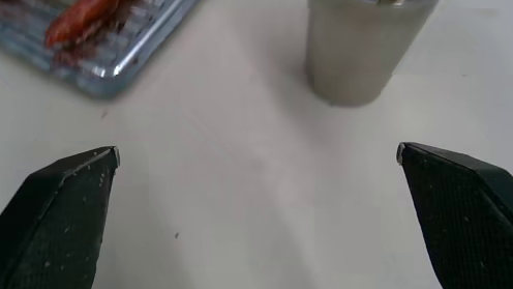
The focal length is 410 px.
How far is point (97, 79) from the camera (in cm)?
27.7
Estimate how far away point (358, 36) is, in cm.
20.1
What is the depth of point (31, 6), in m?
0.321
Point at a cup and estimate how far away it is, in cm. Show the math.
Location: (359, 35)
Endpoints: (309, 7), (433, 8)
Size in the image = sqrt((433 - 309)^2 + (8 - 7)^2) = 124 px
True size: about 5.9 cm
Depth = focal length * true size / size in the image = 410 * 5.9 / 124 = 19.5 cm
